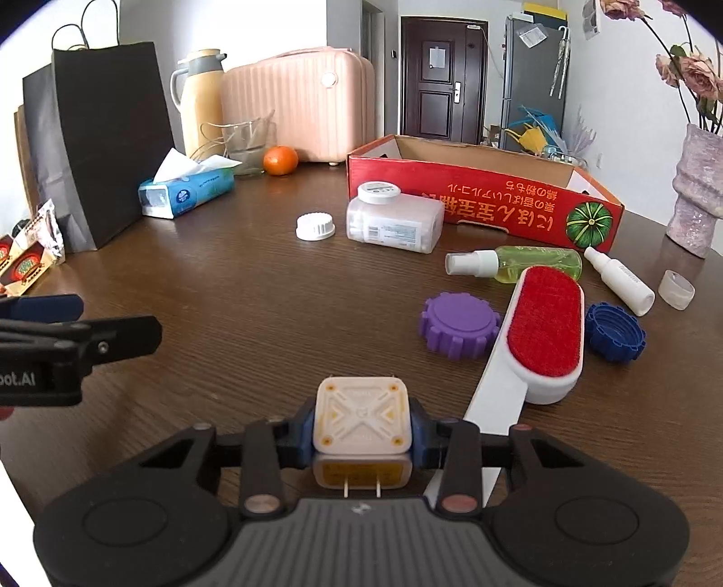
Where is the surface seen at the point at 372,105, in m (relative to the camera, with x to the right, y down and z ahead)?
(0.018, -0.452, 0.584)

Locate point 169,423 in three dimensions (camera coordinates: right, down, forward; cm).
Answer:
(-11.1, 5.6, 16.4)

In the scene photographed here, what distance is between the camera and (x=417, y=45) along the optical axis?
10.969ft

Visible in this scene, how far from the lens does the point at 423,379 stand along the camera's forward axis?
19.2 centimetres

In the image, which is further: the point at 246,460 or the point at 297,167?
the point at 297,167

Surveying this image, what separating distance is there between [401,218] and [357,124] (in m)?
0.380

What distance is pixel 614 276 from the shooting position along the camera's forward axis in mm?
254

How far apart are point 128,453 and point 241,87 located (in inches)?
26.58

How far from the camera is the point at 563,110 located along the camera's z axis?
6.792 ft

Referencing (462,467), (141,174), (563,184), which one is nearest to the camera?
(462,467)

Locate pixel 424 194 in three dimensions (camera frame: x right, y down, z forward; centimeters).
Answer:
(6.8, -14.7, 35.4)

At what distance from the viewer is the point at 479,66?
3.277 metres

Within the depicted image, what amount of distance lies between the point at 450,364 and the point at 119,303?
0.293 meters

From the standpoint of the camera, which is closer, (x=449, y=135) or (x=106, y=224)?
(x=106, y=224)

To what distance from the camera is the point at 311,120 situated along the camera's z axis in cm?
54.1

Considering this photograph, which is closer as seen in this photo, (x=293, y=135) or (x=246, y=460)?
(x=246, y=460)

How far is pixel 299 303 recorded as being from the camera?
0.251m

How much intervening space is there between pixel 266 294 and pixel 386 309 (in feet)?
0.318

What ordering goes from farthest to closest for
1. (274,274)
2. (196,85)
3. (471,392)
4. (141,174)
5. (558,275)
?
(196,85)
(141,174)
(274,274)
(558,275)
(471,392)

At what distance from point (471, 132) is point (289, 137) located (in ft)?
14.410

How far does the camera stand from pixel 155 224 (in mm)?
411

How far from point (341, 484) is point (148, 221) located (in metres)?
0.501

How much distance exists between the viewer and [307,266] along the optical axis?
293mm
